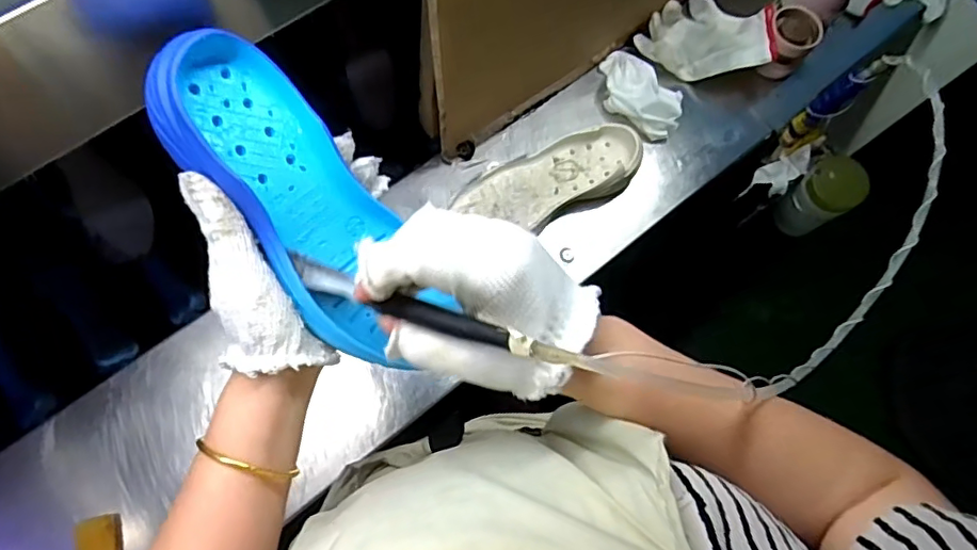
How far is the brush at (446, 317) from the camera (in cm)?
31.5
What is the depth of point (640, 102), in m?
0.75
